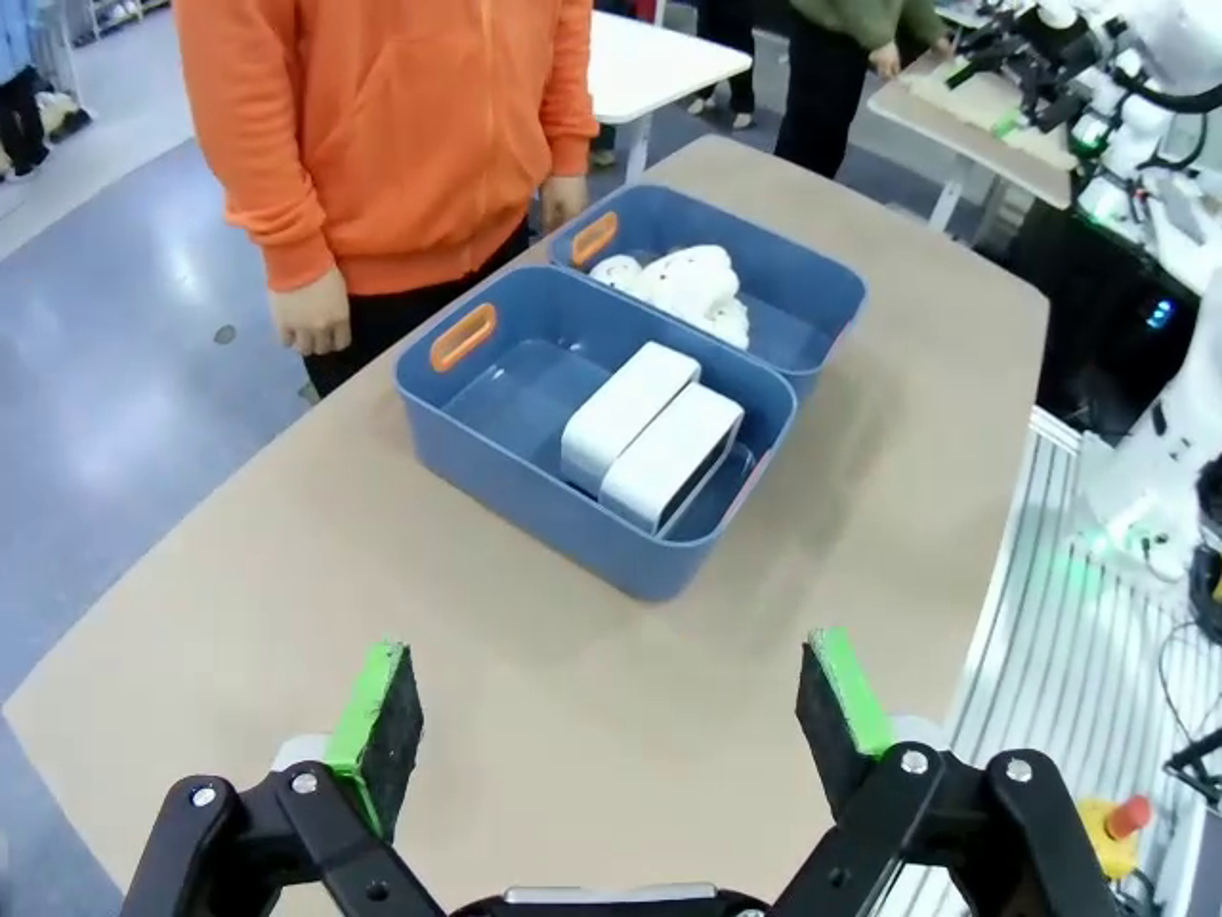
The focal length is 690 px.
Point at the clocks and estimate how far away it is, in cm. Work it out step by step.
Location: (627, 405)
Opposite edges: (598, 390), (643, 429)
Span in pixels = sqrt((643 - 598)^2 + (429 - 390)^2) = 60 px
True span: about 4.7 cm
Depth = focal length * true span / span in pixels = 690 * 4.7 / 60 = 54.0 cm
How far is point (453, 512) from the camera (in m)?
0.545
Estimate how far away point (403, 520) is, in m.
0.535
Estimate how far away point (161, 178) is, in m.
2.456
